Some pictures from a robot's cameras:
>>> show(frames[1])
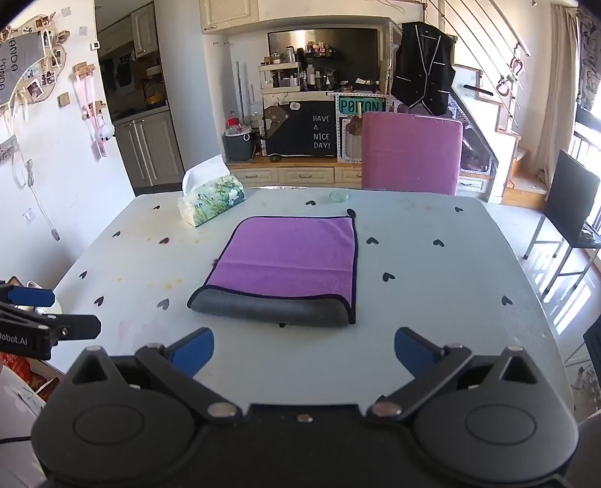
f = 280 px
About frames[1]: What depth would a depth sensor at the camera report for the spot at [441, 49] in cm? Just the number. 141
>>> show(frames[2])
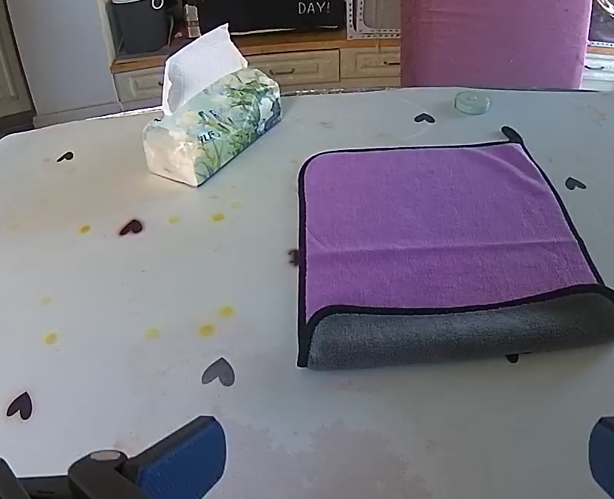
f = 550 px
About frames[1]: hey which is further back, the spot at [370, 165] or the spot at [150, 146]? spot at [150, 146]
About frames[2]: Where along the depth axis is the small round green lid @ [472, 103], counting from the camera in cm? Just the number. 76
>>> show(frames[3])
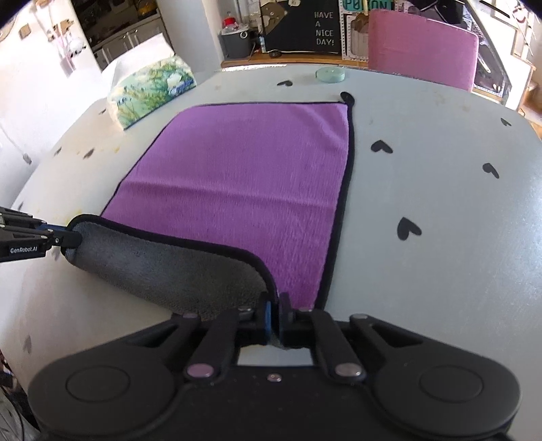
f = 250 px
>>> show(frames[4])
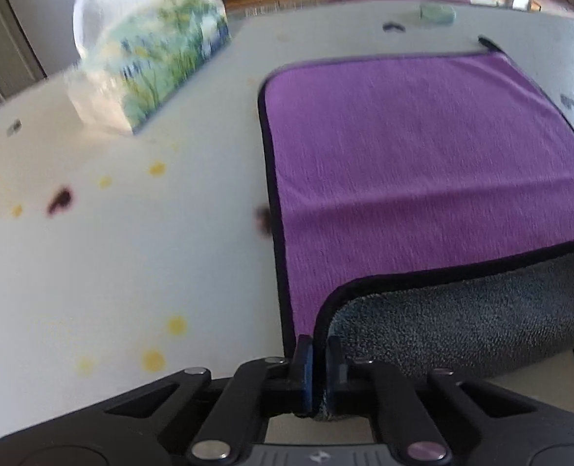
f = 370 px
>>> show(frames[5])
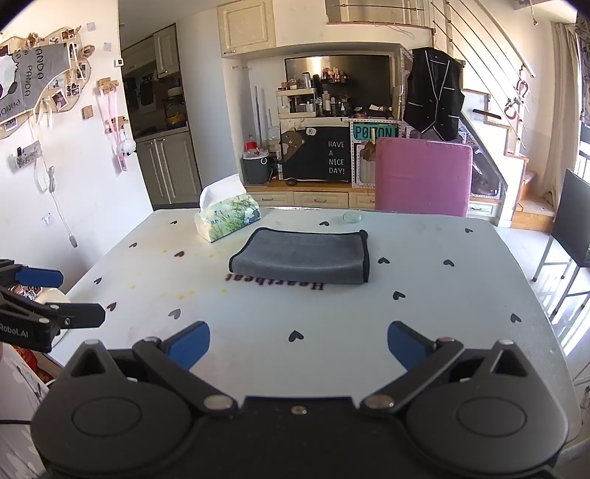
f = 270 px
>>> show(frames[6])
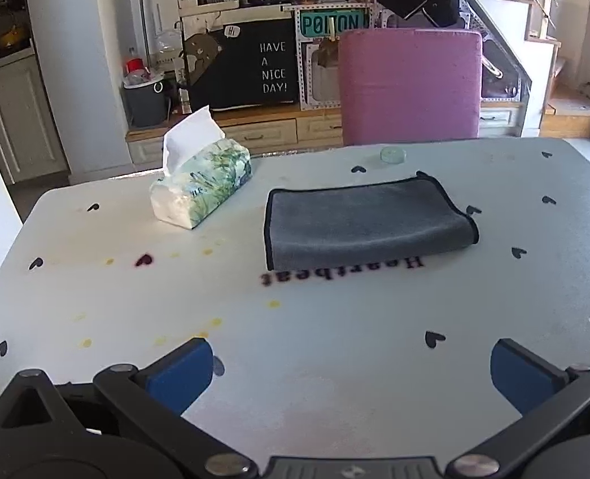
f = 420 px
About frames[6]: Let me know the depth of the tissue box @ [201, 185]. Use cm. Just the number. 66
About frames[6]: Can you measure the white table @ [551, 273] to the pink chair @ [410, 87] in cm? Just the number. 169
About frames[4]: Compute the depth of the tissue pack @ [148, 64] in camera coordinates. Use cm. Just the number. 29
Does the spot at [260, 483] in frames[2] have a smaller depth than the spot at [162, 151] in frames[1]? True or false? true
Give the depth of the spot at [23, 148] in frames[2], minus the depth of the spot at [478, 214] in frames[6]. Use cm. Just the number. 14
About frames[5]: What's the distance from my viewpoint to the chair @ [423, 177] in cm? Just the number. 185
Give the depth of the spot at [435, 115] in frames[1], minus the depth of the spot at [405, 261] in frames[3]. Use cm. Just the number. 157
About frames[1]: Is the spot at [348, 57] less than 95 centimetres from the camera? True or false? false
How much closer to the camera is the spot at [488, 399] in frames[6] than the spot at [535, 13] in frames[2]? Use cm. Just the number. 148
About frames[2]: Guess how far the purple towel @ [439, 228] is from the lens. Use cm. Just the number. 57
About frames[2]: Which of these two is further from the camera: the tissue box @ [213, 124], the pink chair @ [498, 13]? pink chair
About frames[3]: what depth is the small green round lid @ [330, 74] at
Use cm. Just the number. 37
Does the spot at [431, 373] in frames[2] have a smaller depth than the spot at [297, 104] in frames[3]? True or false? false
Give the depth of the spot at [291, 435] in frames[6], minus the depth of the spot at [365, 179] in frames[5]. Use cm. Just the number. -185
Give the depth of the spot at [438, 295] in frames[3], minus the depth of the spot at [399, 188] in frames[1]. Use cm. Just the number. -183
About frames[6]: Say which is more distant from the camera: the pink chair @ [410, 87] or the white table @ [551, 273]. pink chair
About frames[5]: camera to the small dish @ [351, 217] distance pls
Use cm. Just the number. 78
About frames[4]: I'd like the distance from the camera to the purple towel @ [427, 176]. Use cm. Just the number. 25
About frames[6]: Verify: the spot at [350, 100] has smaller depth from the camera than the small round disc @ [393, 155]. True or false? false
